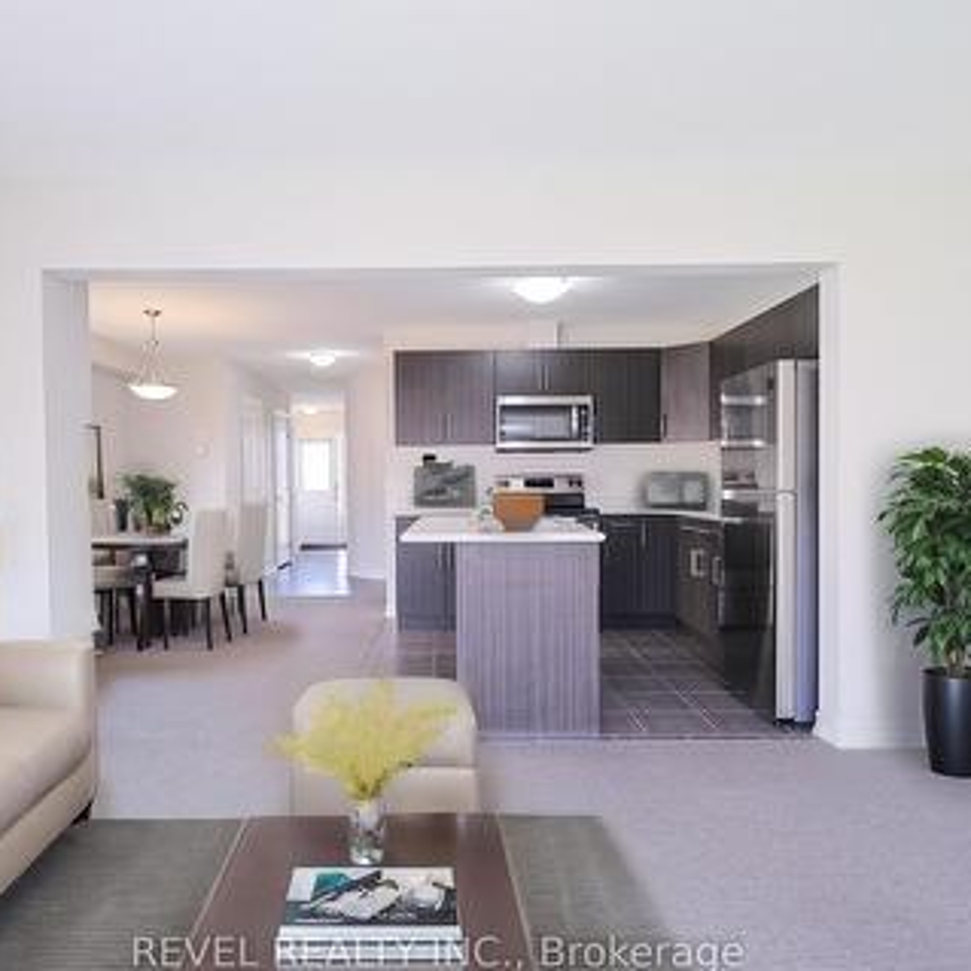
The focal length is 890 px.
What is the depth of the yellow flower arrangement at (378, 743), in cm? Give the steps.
Edge pixels: (431, 694), (351, 807)
Physical size ≈ 28.1 cm
Size in pixels = √((431 − 351)² + (807 − 694)²) = 138 px
Distance from the camera = focal length × physical size ÷ size in pixels = 890 × 28.1 ÷ 138 = 181.2 cm
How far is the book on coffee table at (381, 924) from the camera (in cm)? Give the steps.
Edge pixels: (274, 937), (462, 933)
Physical size ≈ 34.1 cm
Size in pixels = √((462 − 274)² + (937 − 933)²) = 188 px
Distance from the camera = focal length × physical size ÷ size in pixels = 890 × 34.1 ÷ 188 = 161.4 cm
